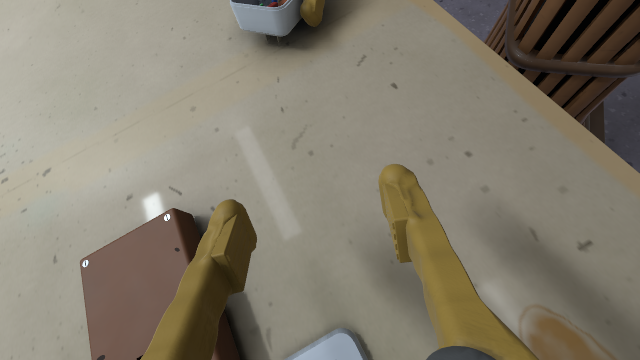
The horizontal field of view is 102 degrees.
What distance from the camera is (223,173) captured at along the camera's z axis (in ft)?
0.796

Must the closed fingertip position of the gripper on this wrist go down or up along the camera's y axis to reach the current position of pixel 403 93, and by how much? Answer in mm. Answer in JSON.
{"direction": "up", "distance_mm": 93}

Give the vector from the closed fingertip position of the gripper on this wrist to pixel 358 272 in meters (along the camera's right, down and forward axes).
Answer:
(0.031, 0.053, 0.058)

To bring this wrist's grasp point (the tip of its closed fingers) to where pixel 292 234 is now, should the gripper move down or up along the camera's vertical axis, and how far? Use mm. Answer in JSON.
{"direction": "down", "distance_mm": 29}

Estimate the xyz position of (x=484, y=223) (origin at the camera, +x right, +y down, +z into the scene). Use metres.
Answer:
(0.119, 0.031, 0.190)

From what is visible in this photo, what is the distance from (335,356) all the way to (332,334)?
12mm

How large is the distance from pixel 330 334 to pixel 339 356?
0.044ft

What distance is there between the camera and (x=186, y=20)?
0.331 m

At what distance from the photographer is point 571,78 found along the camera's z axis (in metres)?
0.471

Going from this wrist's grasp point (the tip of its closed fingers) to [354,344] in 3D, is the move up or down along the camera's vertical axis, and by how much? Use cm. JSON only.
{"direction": "down", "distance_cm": 9.3}

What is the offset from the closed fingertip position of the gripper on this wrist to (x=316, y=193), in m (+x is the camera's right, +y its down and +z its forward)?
(0.000, -0.003, 0.085)

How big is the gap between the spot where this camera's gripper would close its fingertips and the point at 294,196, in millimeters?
89

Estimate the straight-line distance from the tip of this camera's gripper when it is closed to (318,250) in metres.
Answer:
0.079

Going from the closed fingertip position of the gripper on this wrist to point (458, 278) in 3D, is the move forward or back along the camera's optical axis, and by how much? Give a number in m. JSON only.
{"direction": "back", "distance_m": 0.066}

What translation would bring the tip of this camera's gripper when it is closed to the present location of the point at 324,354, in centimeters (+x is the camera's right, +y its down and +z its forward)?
(0.6, 9.9, 3.7)

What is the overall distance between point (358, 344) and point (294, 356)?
44mm

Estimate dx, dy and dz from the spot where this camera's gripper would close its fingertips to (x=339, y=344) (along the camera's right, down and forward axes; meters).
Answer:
(0.016, 0.093, 0.037)

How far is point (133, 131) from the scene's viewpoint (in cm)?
28.0

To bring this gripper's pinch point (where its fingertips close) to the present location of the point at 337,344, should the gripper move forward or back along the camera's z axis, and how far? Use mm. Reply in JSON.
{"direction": "forward", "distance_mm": 37}

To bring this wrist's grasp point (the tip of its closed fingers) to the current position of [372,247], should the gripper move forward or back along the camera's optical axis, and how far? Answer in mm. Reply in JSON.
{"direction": "forward", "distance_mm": 62}
